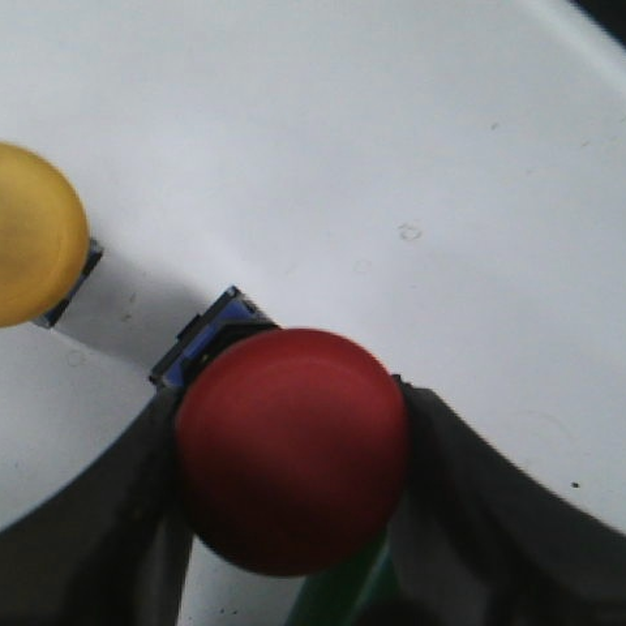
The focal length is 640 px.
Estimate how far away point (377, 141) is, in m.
0.243
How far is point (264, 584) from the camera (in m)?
0.224
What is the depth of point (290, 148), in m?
0.233
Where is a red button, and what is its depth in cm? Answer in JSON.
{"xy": [292, 423], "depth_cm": 10.3}
